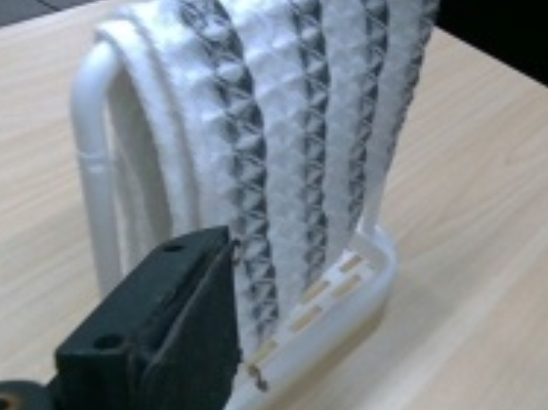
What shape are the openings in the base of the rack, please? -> Elongated slots
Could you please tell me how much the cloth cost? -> The photo can't show what the cloth cost.
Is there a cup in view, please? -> No, there isn't.
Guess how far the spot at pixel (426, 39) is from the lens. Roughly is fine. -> 25cm.
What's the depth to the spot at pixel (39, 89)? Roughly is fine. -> 47cm.
